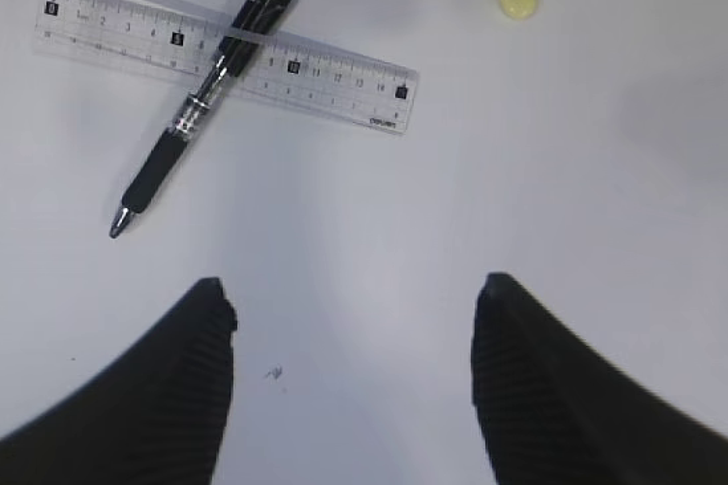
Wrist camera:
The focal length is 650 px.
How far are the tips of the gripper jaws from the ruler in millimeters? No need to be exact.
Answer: 200 millimetres
